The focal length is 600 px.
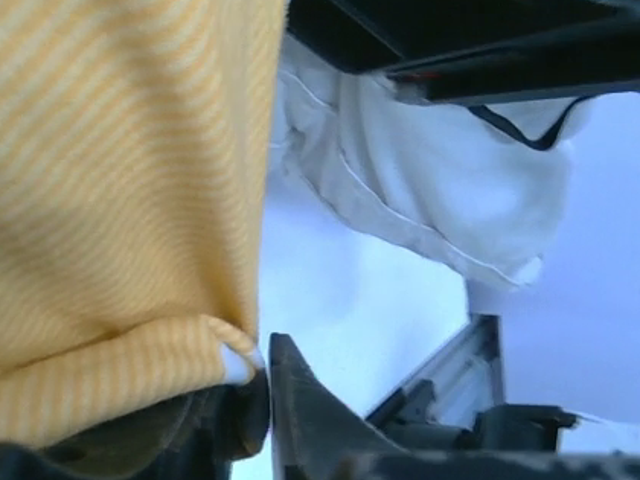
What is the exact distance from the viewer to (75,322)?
8.9 cm

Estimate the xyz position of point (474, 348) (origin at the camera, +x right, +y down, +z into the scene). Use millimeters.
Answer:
(186, 132, 729)

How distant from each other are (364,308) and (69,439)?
0.43 metres

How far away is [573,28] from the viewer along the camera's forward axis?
4.76 inches

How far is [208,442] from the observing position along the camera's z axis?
84 millimetres

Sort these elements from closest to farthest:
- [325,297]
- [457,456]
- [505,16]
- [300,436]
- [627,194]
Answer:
[457,456] → [300,436] → [505,16] → [325,297] → [627,194]

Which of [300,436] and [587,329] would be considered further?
[587,329]

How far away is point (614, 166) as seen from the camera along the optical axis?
2.194 feet

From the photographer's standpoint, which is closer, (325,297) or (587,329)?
(325,297)

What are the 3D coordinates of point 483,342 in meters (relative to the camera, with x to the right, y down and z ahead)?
(0.204, 0.129, 0.758)

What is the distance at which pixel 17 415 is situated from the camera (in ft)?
0.24

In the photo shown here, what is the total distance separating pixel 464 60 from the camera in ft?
0.48

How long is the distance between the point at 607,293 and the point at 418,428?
1.054 ft

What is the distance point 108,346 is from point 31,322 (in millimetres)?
13

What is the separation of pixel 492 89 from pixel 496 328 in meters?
0.66

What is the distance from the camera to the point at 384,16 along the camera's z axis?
0.15 m

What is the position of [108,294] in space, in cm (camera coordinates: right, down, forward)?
(-3.3, 0.9, 9.0)

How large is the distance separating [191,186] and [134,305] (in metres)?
0.02

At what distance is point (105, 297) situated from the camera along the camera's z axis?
9.0 cm

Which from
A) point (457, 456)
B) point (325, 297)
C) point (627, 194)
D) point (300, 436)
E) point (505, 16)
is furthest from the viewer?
point (627, 194)

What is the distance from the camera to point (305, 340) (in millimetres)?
421

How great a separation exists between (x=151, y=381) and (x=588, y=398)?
737 mm

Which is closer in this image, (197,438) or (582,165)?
(197,438)
